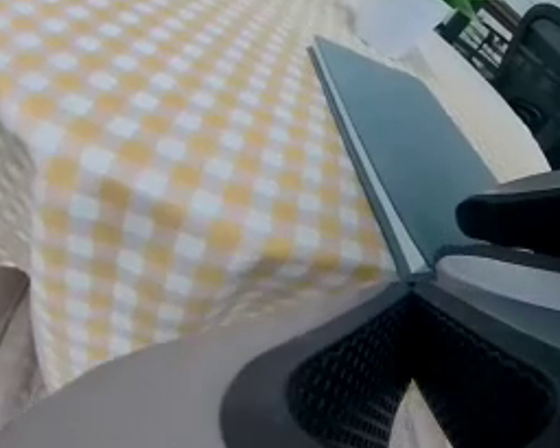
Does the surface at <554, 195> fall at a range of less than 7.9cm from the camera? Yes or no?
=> no
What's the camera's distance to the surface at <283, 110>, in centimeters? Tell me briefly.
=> About 18.9cm from the camera.
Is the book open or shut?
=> The book is shut.
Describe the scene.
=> A yellow and white checked cloth is draped over a pale surface, with a grey-blue book or notebook lying at its edge. The dark, textured fingers of a gripper reach in from the bottom and right, close to the book's near corner. Part of a dark chair shows in the top right corner.
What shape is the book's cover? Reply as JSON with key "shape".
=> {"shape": "rectangle"}
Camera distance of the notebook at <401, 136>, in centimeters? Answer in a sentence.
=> The camera is 22.0cm from the notebook at <401, 136>.
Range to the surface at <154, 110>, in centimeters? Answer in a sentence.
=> It's about 14.7cm away.
